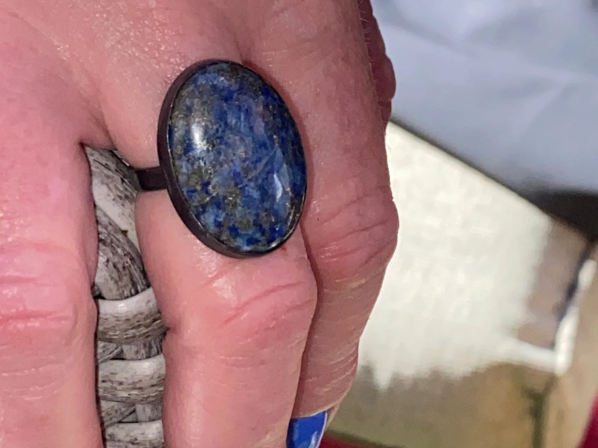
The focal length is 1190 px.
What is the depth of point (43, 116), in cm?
15.0
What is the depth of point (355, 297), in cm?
17.5
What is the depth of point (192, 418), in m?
0.154
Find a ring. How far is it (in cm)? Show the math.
Pixel: (230, 158)
Opposite edges: (201, 62), (258, 254)
Size in pixels = sqrt((258 - 201)^2 + (254 - 62)^2) = 200 px
Physical size: about 2.6 cm
Distance = focal length * physical size / size in pixels = 1190 * 2.6 / 200 = 15.5 cm
